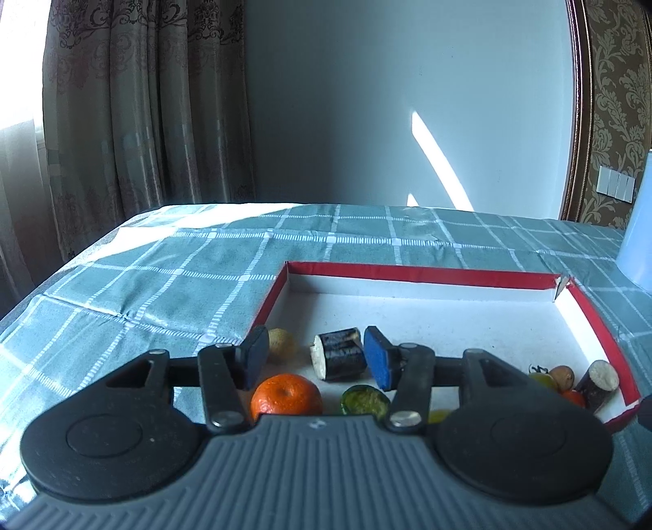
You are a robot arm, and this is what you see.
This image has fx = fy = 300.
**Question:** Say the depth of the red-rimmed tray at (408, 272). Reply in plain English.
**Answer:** Maybe 293 mm.

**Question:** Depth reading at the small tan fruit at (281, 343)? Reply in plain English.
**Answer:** 216 mm from the camera.

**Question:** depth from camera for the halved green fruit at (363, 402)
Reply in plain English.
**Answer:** Roughly 164 mm.

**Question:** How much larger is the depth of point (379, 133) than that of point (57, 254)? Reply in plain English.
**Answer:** About 469 mm.

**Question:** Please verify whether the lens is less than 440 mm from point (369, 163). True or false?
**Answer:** False

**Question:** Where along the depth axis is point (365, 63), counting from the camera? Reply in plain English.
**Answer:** Looks like 902 mm.

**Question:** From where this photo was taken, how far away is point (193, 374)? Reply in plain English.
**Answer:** 91 mm from the camera.

